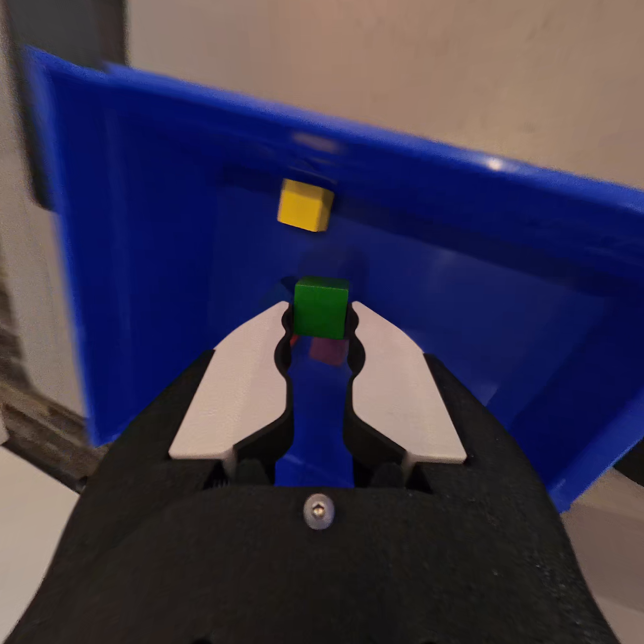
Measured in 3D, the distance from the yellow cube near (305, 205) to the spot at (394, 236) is 0.06 metres.
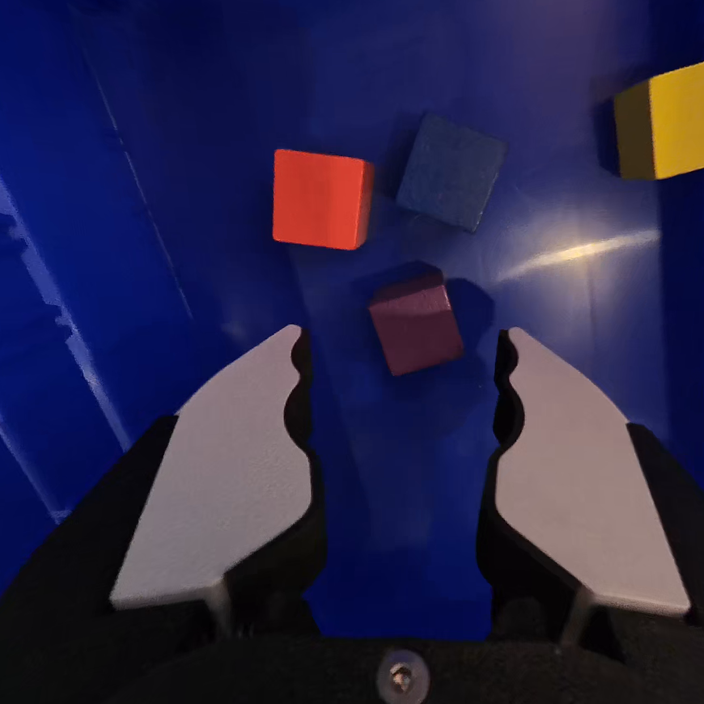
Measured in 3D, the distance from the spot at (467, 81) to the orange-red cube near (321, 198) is 0.06 metres.
